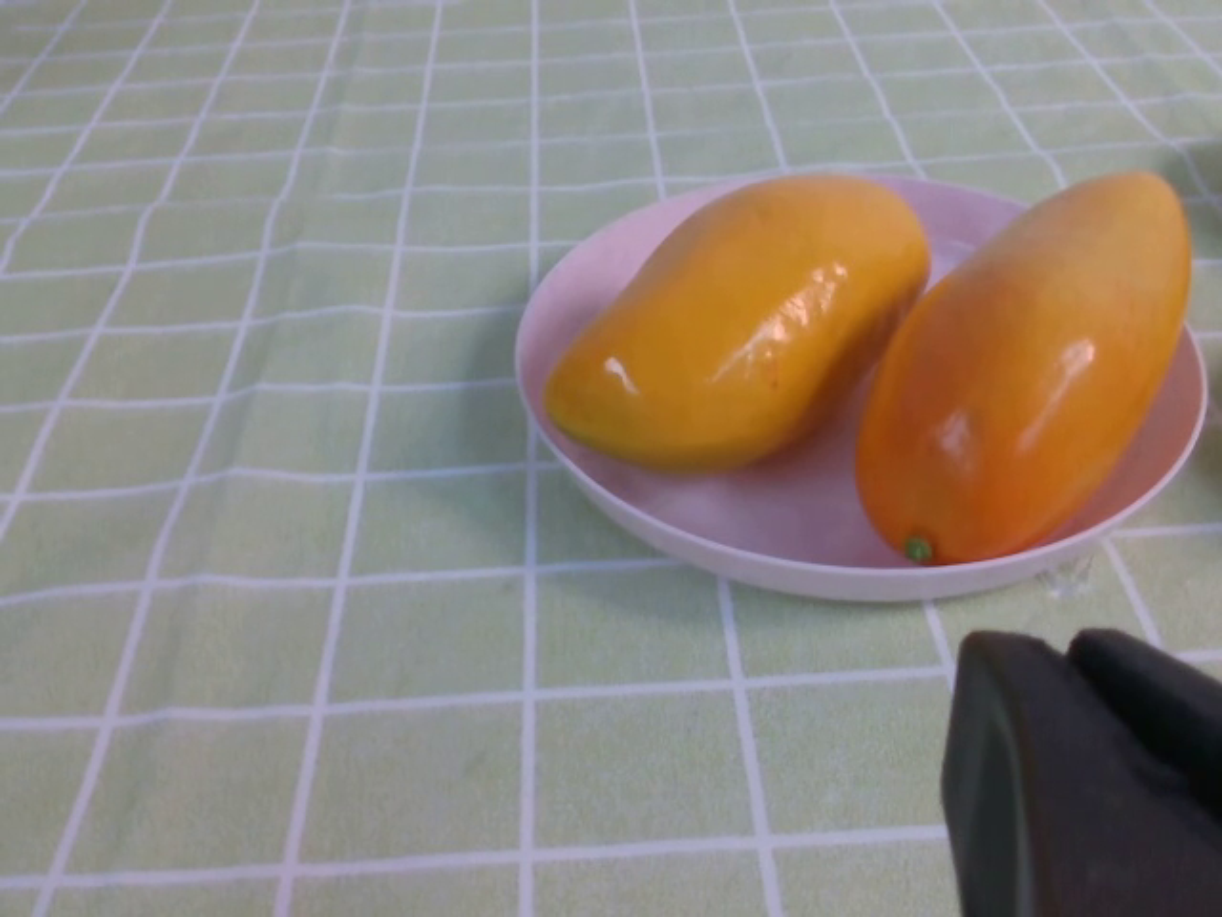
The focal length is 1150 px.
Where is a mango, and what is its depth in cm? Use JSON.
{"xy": [770, 300], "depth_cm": 27.8}
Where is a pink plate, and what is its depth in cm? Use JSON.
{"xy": [783, 526], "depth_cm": 29.0}
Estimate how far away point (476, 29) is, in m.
0.541
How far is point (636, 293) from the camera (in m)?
0.291
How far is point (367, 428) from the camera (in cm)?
32.9
